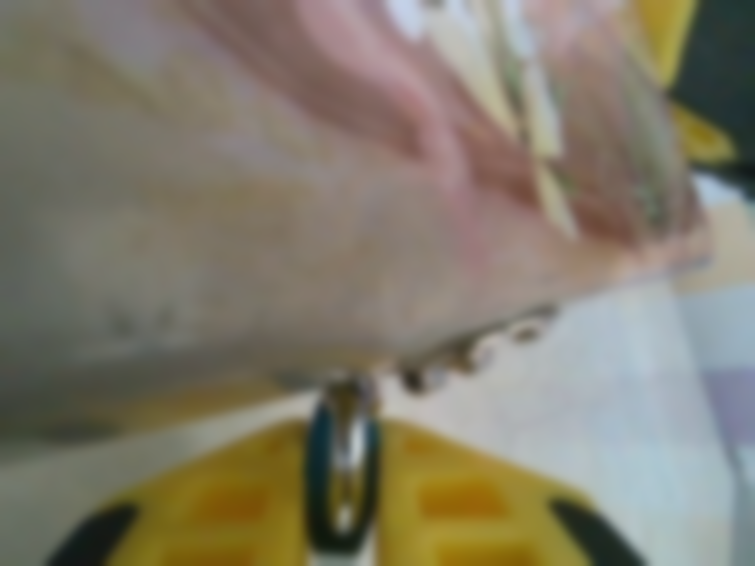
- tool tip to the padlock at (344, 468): 2.7cm
